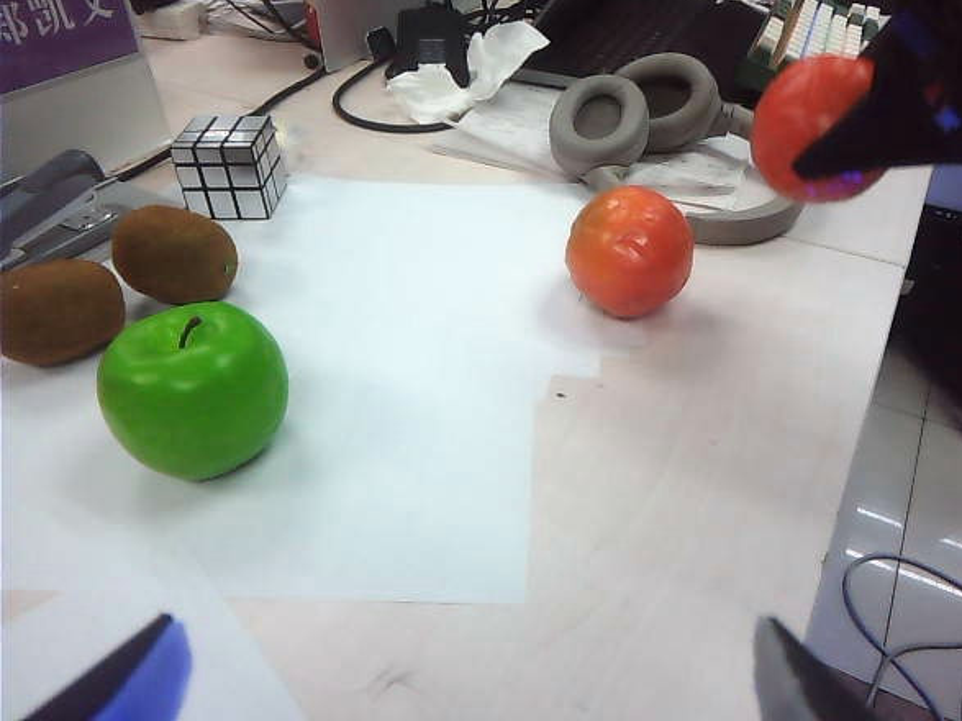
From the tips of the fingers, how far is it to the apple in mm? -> ~268 mm
